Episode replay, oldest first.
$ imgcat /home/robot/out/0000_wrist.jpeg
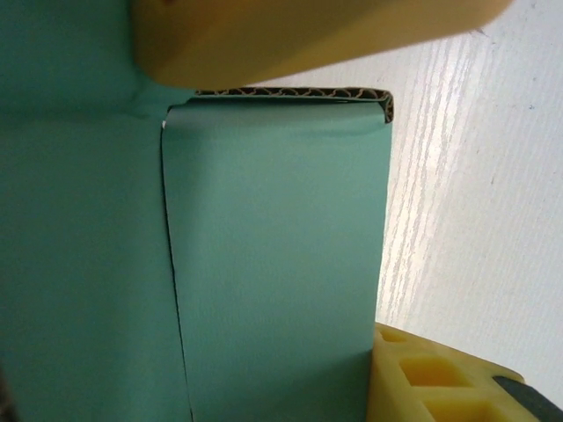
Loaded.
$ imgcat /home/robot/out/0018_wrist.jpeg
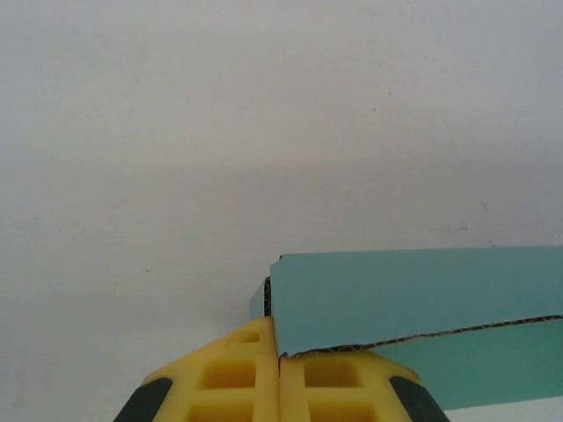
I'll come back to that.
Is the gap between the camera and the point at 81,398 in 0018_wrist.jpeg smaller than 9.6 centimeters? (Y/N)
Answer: N
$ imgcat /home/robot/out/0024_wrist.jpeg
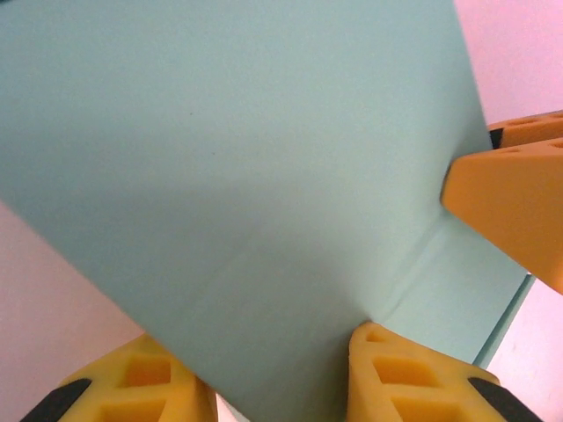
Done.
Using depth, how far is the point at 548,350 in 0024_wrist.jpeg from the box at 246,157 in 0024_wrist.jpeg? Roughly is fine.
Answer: Going straight from the point at 548,350 in 0024_wrist.jpeg to the box at 246,157 in 0024_wrist.jpeg covers 30 centimeters.
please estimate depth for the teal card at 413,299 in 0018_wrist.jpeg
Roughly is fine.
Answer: The teal card at 413,299 in 0018_wrist.jpeg has a depth from the camera of 9 centimeters.
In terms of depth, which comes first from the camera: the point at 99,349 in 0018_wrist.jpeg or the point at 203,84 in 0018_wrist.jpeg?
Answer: In the comparison between the point at 99,349 in 0018_wrist.jpeg and the point at 203,84 in 0018_wrist.jpeg, the closer to the camera is the point at 99,349 in 0018_wrist.jpeg.
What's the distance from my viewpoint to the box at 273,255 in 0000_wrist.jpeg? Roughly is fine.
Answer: The range from the camera to the box at 273,255 in 0000_wrist.jpeg is 6 centimeters.
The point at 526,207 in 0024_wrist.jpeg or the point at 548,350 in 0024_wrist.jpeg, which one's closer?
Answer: Looking at the point at 548,350 in 0024_wrist.jpeg and the point at 526,207 in 0024_wrist.jpeg, what sits nearer the lens is the point at 526,207 in 0024_wrist.jpeg.
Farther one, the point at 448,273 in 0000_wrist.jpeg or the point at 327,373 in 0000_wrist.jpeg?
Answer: Between the point at 448,273 in 0000_wrist.jpeg and the point at 327,373 in 0000_wrist.jpeg, the one lying at greater depth is the point at 448,273 in 0000_wrist.jpeg.
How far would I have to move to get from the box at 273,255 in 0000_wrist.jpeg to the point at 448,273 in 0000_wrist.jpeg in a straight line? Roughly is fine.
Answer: The vector from the box at 273,255 in 0000_wrist.jpeg to the point at 448,273 in 0000_wrist.jpeg has a length of 16 centimeters.
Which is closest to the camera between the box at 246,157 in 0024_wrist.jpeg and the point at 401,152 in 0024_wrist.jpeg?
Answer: Looking at the box at 246,157 in 0024_wrist.jpeg and the point at 401,152 in 0024_wrist.jpeg, what sits nearer the lens is the box at 246,157 in 0024_wrist.jpeg.
